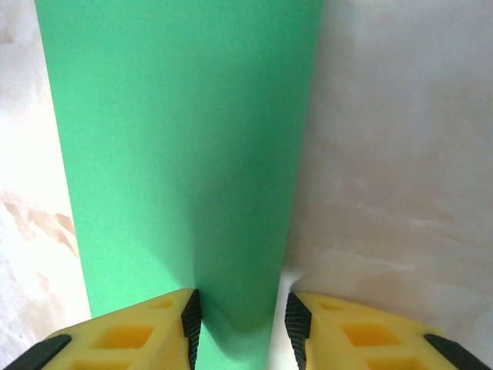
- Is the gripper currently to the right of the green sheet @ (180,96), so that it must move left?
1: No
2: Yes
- 2
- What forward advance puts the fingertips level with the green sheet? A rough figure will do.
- 14 mm
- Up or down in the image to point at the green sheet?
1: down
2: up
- 2
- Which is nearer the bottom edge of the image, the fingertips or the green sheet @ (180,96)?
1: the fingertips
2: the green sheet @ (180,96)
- 1
